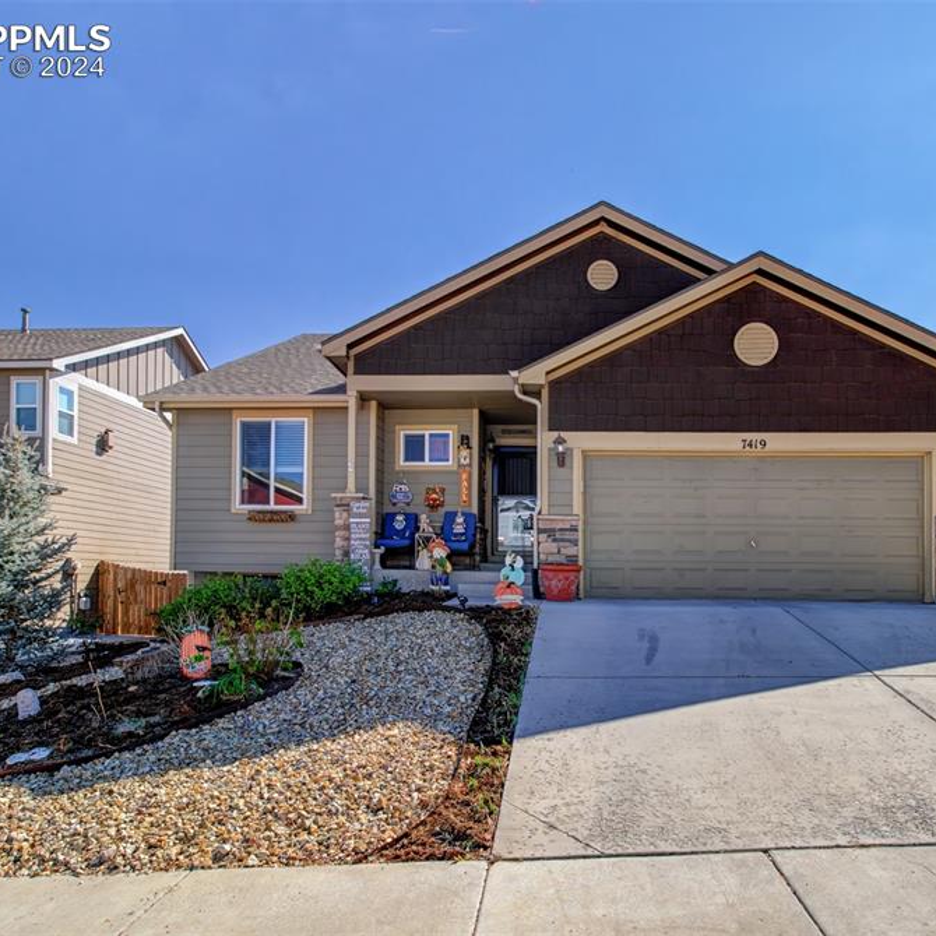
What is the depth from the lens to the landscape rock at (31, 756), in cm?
610.0
